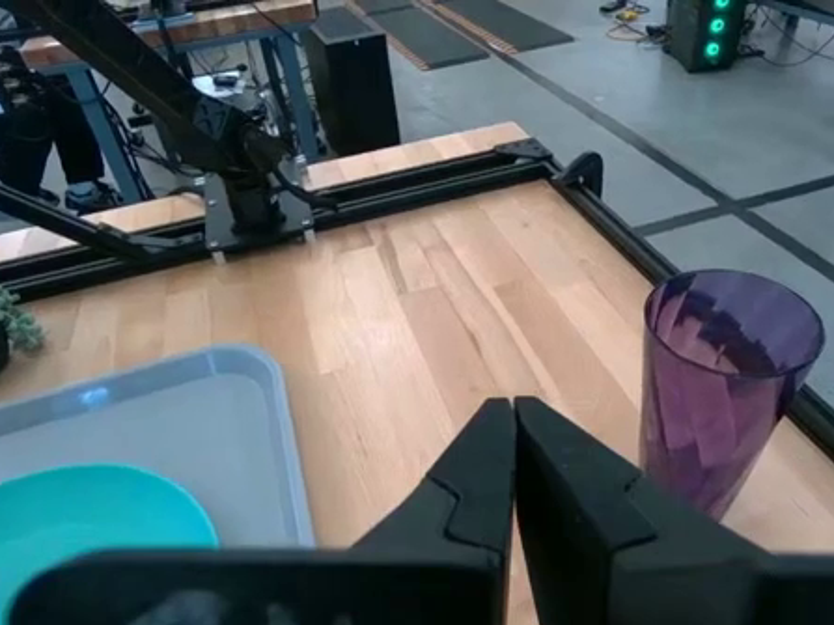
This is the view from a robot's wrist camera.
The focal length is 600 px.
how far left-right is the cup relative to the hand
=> Should be 12.9 cm to the right.
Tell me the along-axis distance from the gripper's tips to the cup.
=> 17.8 cm.
